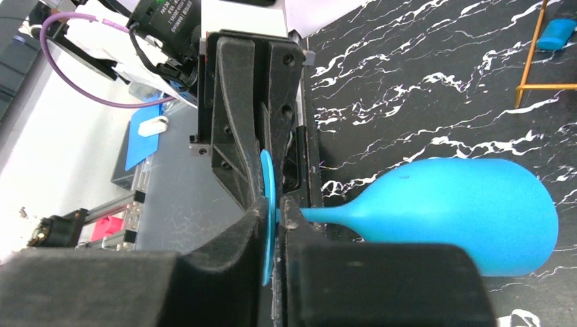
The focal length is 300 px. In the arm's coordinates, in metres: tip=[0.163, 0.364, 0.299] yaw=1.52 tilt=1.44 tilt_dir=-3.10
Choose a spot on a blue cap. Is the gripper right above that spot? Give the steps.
Blue cap: pixel (554, 39)
Spot straight below the gripper: (413, 280)
Offset right in the picture ≈ 0.226 m
Offset up in the picture ≈ 0.246 m
Picture right, in the arm's axes = (cos(yaw), sin(yaw)) = (cos(1.52), sin(1.52)) = (0.051, 0.999)
Picture up, in the arm's axes = (-sin(yaw), cos(yaw)) = (-0.999, 0.051)
Move = offset right × picture right + offset up × picture up = 0.226 × (0.051, 0.999) + 0.246 × (-0.999, 0.051) = (-0.234, 0.238) m
Goal = tip + move = (0.163, 0.364) + (-0.234, 0.238) = (-0.071, 0.602) m
Distance to move = √((-0.234)² + 0.238²) = 0.334 m
Lined up (within 0.02 m)? 0.334 ≥ 0.02, so no
